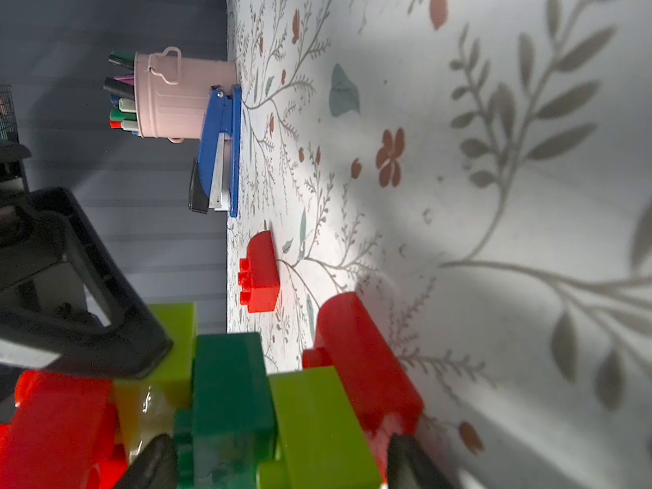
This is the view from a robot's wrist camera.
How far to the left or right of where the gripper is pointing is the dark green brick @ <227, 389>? Left by 1.6 cm.
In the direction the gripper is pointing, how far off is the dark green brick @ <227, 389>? 0.7 cm.
